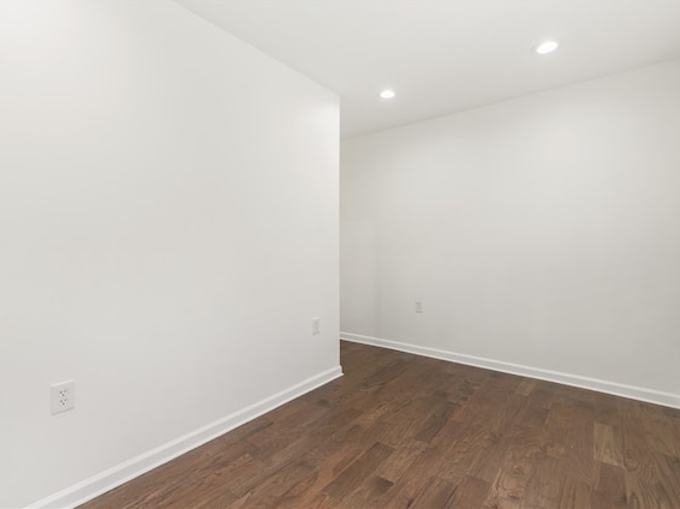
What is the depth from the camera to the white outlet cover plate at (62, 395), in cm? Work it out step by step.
Opposite edges: (62, 381), (62, 413)
Physical size across the view ≈ 12.9 cm
Apparent size = 413 - 381 = 32 px
Focal length ≈ 350 px
Depth = focal length * physical size / apparent size = 350 * 12.9 / 32 = 141.1 cm
